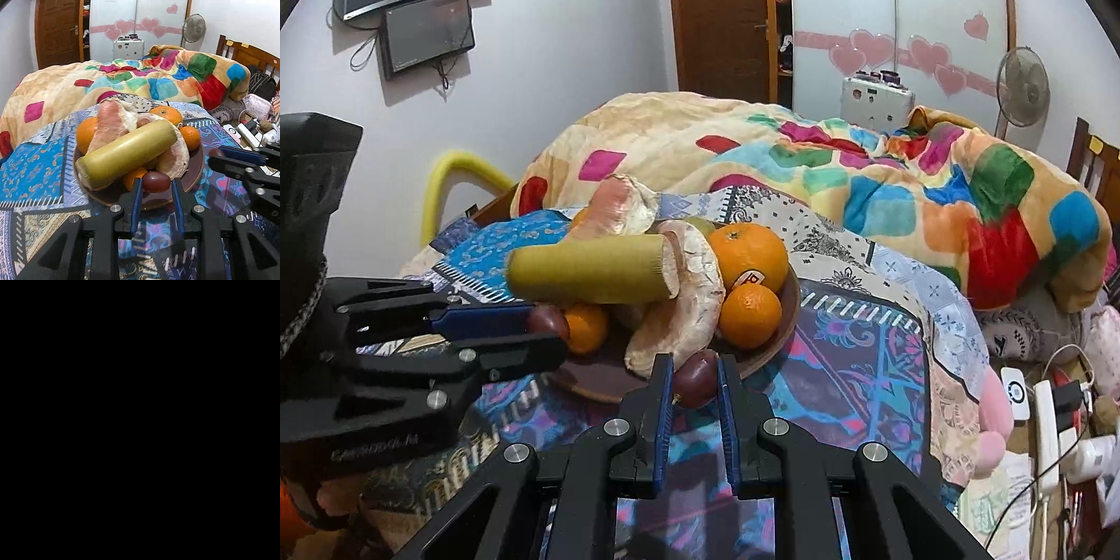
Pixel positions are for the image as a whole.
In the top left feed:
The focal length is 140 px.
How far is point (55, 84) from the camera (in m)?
0.46
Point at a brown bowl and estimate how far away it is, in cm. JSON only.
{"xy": [194, 179], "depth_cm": 16.6}
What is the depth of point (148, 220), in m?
0.15
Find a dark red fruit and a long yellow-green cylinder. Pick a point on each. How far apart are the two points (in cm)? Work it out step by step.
Dark red fruit: at (156, 181), depth ≈ 11.6 cm
Long yellow-green cylinder: at (127, 151), depth ≈ 13.1 cm
Difference across the image ≈ 3.8 cm
Depth difference = 13.1 - 11.6 = 1.5 cm
Total distance = √(difference across the image² + depth difference²) = √(3.8² + 1.5²) = 4.1 cm
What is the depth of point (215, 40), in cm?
124.6
